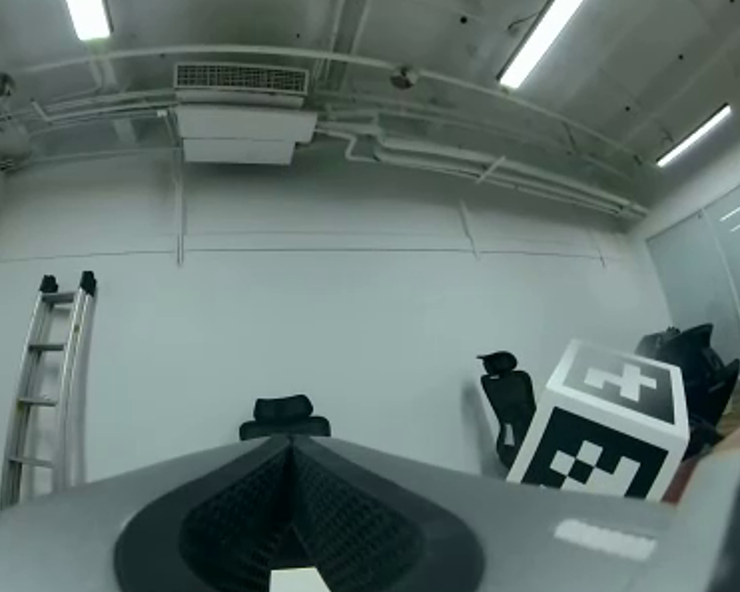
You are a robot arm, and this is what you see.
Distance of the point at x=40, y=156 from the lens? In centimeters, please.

Roughly 349cm.

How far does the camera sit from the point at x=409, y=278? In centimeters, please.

Close to 586cm.

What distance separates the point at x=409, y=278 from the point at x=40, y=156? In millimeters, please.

Approximately 7945mm.

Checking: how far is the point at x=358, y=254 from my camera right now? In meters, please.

Roughly 5.64m.

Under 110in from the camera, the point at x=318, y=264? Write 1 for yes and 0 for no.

0

